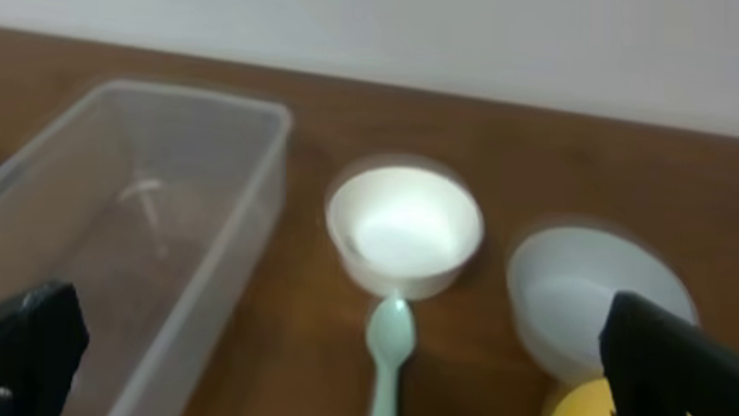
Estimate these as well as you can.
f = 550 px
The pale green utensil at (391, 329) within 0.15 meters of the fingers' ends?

No

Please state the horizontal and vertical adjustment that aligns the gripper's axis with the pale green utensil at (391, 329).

The gripper should go 3.8 centimeters right and 21.7 centimeters down.

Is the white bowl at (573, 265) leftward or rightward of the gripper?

right

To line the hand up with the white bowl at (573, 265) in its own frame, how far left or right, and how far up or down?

Aligning the claw with the white bowl at (573, 265) in the gripper frame takes 18.1 centimeters right and 19.7 centimeters down.

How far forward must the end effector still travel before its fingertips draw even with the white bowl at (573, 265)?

Estimated 26.8 centimeters.

